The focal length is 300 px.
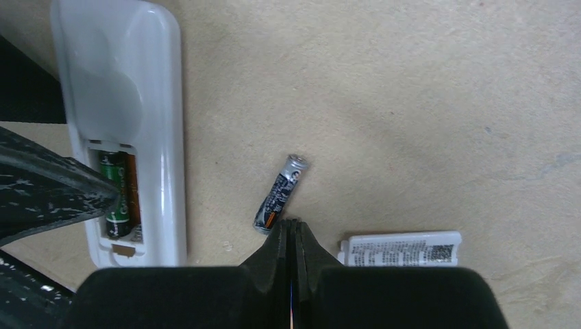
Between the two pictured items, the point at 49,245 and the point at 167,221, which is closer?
the point at 167,221

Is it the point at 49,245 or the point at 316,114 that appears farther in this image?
the point at 49,245

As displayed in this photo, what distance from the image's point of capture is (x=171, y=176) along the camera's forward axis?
131 mm

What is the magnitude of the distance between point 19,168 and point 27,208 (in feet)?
0.06

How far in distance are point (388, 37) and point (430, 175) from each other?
0.06m

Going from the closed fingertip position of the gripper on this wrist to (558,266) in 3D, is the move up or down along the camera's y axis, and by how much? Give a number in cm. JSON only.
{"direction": "down", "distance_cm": 2.4}

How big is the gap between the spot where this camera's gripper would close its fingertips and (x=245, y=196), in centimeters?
2.7

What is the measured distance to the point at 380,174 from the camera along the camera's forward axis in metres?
0.14

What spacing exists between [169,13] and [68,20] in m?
0.04

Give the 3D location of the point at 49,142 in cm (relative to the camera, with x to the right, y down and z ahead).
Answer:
(-12.7, -1.4, 15.1)

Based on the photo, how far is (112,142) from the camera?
125 millimetres

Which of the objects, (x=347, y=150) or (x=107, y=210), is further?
(x=347, y=150)

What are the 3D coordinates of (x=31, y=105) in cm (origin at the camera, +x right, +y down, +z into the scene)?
(-11.3, -2.7, 12.5)

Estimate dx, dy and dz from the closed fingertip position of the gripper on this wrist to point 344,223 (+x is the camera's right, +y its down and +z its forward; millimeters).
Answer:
(26, 1, 3)

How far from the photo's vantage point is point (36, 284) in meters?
0.18

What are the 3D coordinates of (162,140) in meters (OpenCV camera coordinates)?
(-0.058, -0.012, 0.129)

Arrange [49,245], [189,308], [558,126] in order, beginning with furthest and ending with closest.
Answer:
[49,245], [558,126], [189,308]

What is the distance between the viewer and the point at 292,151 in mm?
141

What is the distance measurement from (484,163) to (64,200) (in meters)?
0.17

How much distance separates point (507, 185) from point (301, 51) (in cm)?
11.2

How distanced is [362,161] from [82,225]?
16.0cm

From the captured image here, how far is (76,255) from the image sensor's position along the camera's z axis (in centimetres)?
17.7

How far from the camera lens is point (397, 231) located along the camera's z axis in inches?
5.91

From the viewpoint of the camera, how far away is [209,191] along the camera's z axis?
152 millimetres

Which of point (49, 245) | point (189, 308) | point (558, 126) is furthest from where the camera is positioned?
point (49, 245)

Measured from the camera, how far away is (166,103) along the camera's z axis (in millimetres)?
124

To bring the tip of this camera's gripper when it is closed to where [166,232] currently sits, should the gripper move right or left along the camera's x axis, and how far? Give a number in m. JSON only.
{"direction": "left", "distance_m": 0.058}
